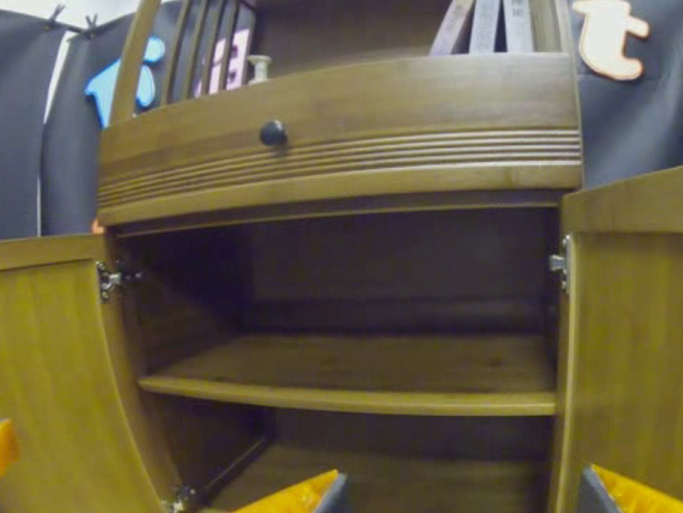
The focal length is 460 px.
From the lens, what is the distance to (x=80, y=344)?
500mm

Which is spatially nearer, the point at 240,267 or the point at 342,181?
the point at 342,181

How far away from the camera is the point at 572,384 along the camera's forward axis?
32.2 cm

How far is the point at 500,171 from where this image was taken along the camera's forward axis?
36.5 cm

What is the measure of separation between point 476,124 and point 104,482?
0.663 meters

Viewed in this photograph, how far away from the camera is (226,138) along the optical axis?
45.8 centimetres

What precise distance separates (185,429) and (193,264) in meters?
0.301

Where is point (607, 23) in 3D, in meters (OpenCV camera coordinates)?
(0.572, -0.665, 0.798)

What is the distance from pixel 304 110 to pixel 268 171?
7.6cm

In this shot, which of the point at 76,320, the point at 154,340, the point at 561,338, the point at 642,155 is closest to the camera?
the point at 561,338

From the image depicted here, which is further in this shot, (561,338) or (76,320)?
(76,320)

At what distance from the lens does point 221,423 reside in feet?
2.479

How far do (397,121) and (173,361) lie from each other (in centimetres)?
51.5

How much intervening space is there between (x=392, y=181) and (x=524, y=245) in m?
0.408

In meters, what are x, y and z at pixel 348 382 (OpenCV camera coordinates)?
(0.004, 0.166, 0.506)

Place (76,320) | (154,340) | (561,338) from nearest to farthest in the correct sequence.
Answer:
(561,338) → (76,320) → (154,340)

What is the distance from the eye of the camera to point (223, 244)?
0.808m

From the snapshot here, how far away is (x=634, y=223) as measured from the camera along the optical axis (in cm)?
20.0

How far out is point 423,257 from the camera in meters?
0.767

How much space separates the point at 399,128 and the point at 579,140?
0.163 m

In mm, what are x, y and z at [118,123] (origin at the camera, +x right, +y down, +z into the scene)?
(-300, -198, 513)

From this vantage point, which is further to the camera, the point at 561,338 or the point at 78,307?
the point at 78,307

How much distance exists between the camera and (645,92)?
80.0 centimetres
